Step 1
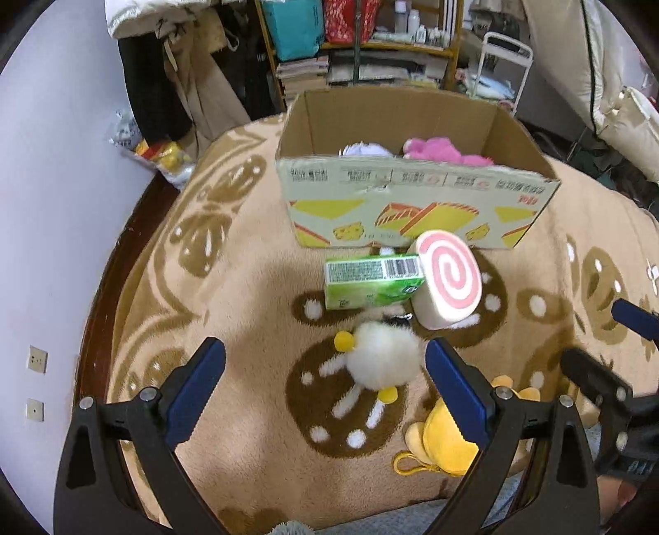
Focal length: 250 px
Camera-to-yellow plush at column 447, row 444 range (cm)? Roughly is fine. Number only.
14
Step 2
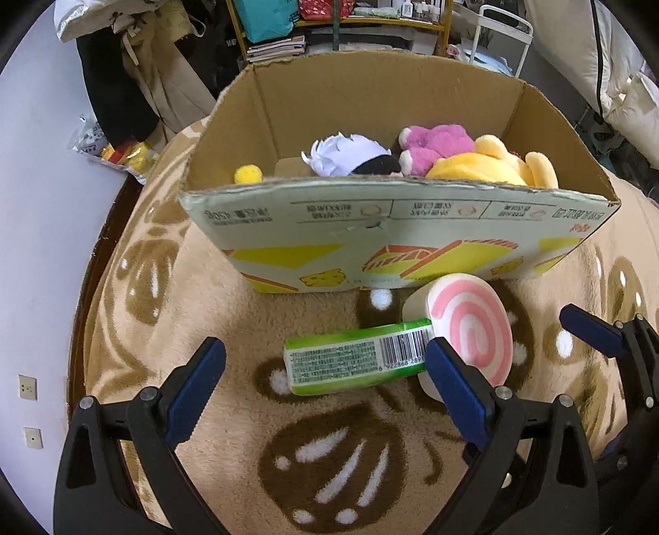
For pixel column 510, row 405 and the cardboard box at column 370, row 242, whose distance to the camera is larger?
cardboard box at column 370, row 242
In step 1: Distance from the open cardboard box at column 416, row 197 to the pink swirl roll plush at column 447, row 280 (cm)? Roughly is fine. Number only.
7
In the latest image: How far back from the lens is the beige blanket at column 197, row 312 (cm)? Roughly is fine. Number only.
18
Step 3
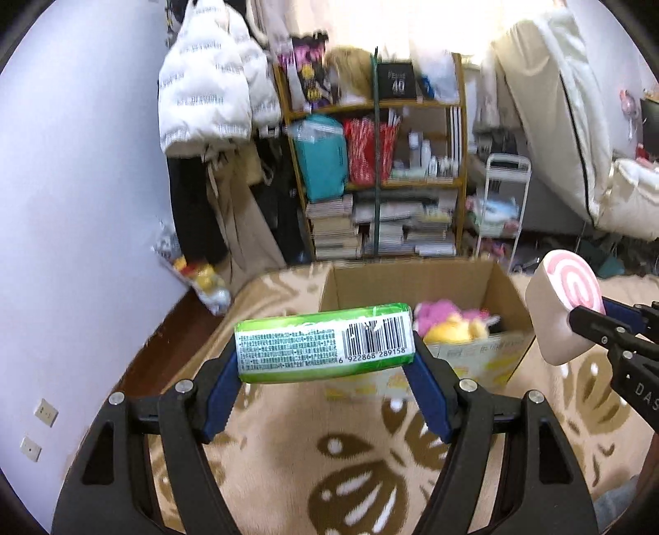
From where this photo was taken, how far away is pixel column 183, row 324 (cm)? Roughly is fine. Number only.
110
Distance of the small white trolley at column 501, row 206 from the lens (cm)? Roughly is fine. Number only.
80
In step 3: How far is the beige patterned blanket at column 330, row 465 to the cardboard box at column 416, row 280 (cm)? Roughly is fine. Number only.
26
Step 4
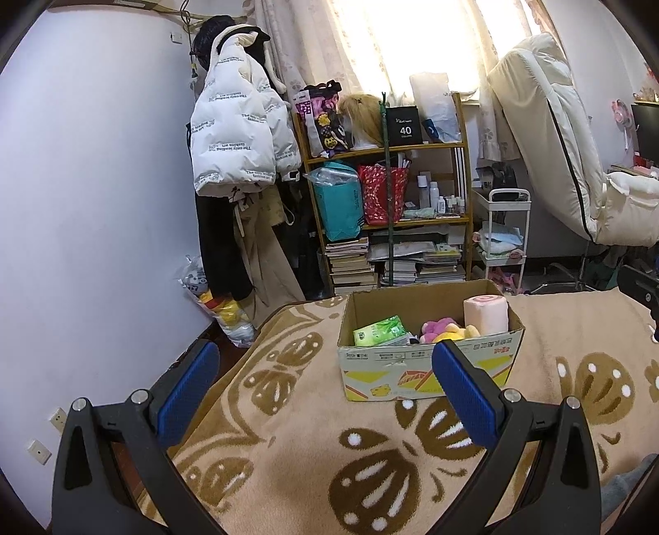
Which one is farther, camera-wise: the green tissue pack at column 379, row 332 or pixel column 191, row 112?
pixel column 191, row 112
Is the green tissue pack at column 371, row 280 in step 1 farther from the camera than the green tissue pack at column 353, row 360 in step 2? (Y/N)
Y
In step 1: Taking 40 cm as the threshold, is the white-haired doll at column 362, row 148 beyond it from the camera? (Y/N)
N
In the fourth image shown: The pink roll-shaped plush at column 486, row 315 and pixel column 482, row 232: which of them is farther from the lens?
pixel column 482, row 232
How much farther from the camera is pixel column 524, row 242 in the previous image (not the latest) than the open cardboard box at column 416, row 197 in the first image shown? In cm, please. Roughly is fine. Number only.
97
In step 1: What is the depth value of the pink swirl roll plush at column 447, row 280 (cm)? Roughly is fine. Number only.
18
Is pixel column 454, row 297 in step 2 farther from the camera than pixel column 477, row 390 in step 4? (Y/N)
Y
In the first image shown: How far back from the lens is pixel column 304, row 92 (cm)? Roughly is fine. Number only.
23
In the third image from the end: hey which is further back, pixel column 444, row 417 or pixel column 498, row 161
pixel column 444, row 417
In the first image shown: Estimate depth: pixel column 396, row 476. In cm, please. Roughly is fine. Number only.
16
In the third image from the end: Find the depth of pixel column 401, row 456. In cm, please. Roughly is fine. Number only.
14
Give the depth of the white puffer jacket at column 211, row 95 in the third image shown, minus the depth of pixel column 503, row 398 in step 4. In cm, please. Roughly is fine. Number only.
47
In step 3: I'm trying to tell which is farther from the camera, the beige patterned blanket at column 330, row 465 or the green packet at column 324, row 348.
beige patterned blanket
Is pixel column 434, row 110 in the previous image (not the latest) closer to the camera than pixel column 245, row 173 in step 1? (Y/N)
N
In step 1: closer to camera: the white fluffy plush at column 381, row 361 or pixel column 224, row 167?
white fluffy plush at column 381, row 361
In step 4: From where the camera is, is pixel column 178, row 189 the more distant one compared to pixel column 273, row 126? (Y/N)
Y
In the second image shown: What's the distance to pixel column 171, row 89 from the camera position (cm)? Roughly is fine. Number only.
57
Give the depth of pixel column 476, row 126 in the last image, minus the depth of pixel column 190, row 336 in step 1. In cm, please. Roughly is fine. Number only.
72
